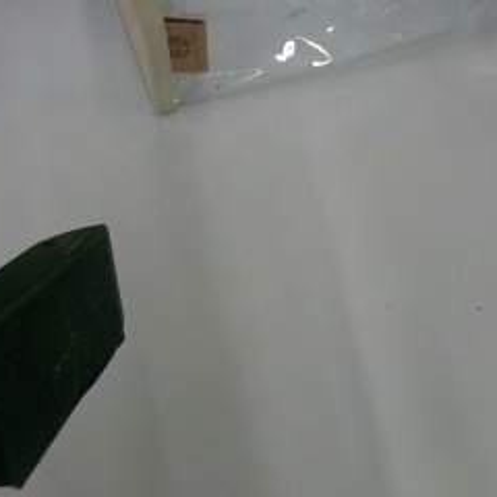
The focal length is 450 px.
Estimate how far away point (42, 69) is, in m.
0.25
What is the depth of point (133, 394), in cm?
21.4
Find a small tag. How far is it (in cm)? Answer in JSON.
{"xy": [187, 30], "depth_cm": 19.4}
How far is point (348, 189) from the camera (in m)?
0.24
